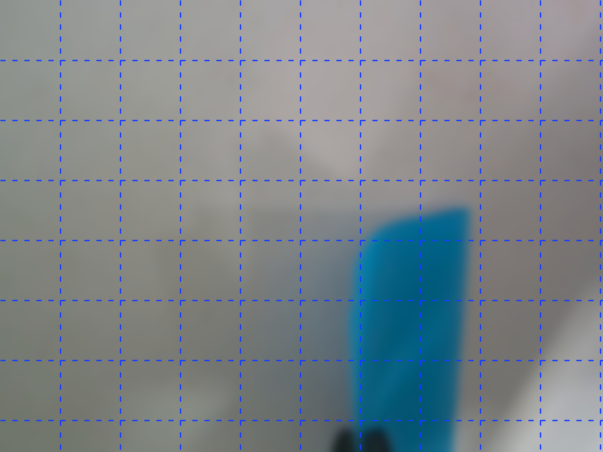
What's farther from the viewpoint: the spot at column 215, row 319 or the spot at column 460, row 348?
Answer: The spot at column 460, row 348.
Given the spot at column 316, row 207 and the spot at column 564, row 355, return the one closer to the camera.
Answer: The spot at column 316, row 207.
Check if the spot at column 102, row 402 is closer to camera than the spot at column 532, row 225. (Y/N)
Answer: Y.
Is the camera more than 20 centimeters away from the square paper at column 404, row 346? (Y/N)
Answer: N.
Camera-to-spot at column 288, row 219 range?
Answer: Approximately 8.0 centimeters.
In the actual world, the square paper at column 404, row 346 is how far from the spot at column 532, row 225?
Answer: Approximately 5.3 centimeters.
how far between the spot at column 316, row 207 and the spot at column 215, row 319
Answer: Approximately 3.1 centimeters.
